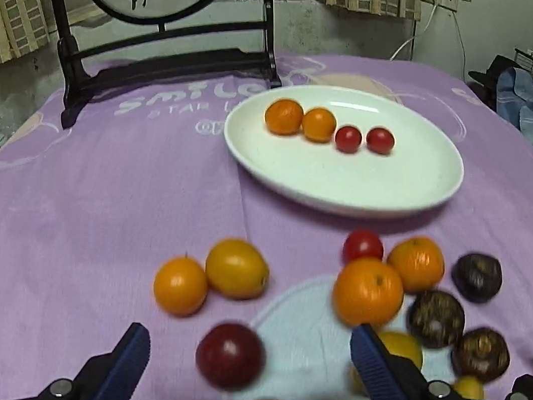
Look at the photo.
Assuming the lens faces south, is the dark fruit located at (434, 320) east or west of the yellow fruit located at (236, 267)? West.
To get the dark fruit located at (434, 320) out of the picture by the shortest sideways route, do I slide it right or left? Right.
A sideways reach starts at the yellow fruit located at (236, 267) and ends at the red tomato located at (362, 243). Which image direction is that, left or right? Right.
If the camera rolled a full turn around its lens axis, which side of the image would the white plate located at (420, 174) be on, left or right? Right.
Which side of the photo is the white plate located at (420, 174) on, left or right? Right.
